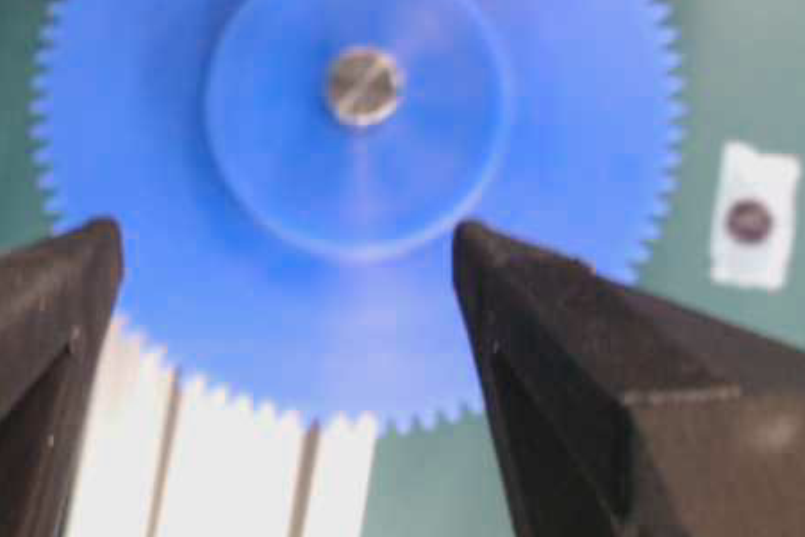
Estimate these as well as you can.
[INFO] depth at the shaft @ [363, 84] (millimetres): 197
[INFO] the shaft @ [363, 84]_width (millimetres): 13
